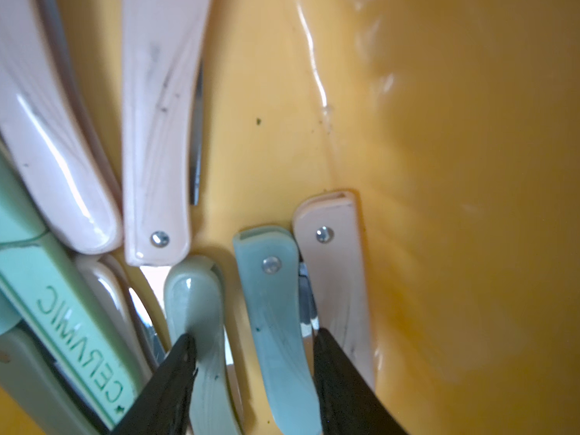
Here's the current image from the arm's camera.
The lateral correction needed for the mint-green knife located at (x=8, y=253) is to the left.
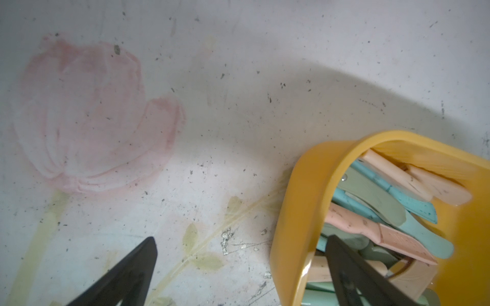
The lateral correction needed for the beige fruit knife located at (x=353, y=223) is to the right.
